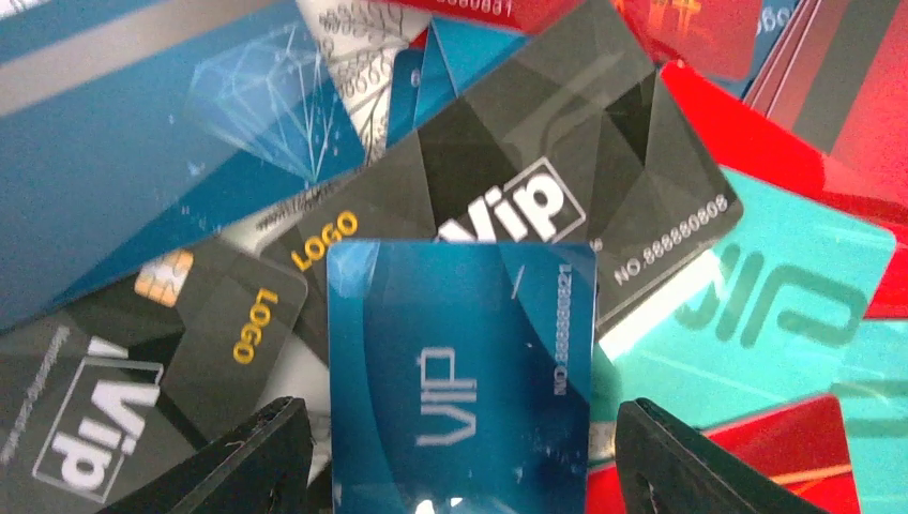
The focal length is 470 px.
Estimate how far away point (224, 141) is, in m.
0.091
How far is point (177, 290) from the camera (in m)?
0.092
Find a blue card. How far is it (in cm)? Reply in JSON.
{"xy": [462, 318], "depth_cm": 9.4}
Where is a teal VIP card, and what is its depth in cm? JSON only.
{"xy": [732, 345], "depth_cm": 10.0}
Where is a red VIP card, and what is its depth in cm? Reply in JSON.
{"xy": [789, 443], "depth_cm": 10.4}
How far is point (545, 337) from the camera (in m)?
0.095
